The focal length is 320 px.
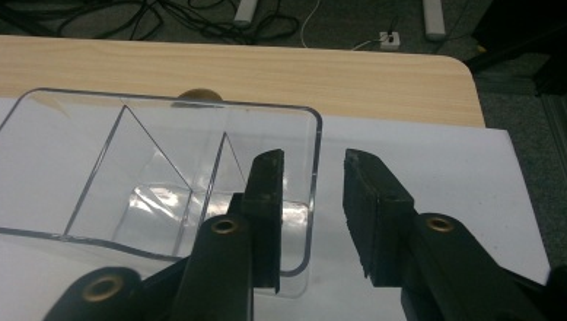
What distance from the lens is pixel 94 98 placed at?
137 mm

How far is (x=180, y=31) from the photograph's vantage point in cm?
127.6

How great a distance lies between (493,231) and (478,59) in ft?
3.322

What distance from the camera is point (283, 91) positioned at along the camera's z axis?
28.9 cm

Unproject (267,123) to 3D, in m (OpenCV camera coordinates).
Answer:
(-0.007, -0.017, 0.144)

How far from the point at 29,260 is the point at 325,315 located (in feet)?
0.621

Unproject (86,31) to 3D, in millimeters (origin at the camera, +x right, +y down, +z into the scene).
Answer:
(-809, -531, 1295)

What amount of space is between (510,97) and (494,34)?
21.1cm

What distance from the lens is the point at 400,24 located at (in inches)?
48.88

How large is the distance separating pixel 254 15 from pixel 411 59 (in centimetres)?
114.6

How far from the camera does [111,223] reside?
211 mm

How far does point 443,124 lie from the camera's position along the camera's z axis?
0.863 feet

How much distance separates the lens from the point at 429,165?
223 mm

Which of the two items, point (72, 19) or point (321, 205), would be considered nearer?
point (321, 205)

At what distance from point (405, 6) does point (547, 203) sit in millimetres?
897

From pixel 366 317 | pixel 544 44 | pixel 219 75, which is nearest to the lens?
pixel 366 317

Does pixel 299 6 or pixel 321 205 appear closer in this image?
pixel 321 205

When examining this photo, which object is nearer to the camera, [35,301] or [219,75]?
[35,301]

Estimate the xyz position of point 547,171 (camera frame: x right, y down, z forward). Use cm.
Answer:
(76.0, 3.1, 89.9)

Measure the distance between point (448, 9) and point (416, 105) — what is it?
126.1 cm

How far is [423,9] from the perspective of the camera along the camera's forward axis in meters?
1.240

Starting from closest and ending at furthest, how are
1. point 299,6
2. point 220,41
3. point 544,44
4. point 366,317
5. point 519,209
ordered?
1. point 366,317
2. point 519,209
3. point 544,44
4. point 220,41
5. point 299,6

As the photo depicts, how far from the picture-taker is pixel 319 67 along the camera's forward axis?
11.83 inches
